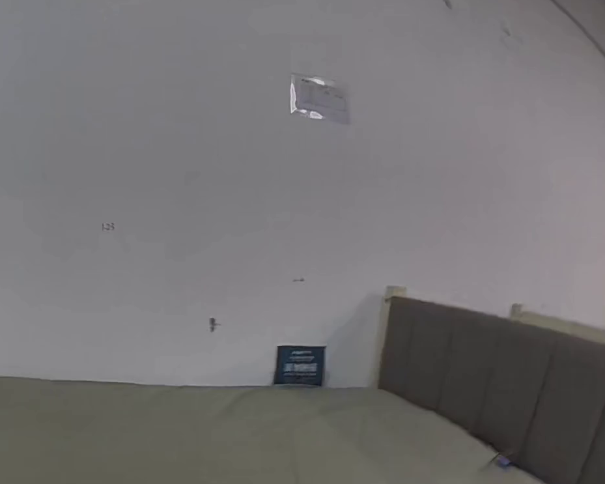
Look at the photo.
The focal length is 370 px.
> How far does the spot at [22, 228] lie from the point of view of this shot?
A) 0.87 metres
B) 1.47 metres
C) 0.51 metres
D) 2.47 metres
A)
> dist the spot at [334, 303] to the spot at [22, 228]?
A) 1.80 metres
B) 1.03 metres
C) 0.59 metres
B)
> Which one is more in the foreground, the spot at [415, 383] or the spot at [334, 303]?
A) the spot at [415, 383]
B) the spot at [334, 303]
A)
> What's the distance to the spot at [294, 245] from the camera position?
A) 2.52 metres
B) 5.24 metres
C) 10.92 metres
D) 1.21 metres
D)
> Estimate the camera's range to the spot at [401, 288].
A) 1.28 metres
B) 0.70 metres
A)
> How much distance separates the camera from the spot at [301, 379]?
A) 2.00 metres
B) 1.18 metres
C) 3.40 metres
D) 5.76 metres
B)
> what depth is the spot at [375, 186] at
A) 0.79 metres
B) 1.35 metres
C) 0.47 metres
B)
